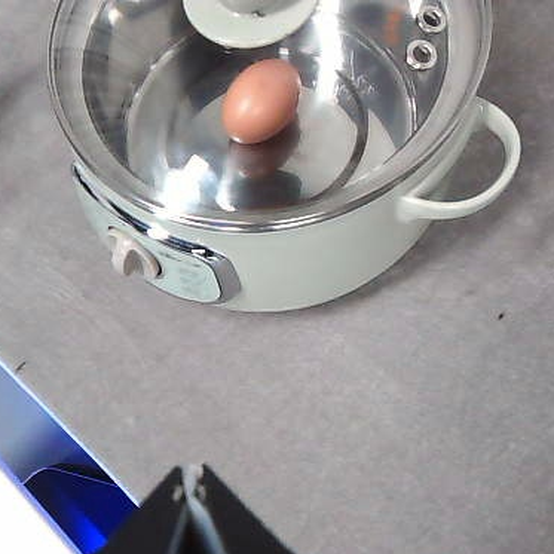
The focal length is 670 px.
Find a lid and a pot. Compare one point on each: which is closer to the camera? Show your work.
Lid: at (299, 103), depth ≈ 46.3 cm
Pot: at (299, 254), depth ≈ 36.0 cm
Compare the depths: 36.0 < 46.3
Closer to the camera: pot
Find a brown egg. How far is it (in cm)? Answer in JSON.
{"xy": [262, 100], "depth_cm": 41.5}
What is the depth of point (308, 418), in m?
0.440
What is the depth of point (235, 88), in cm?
42.2
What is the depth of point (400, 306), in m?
0.452
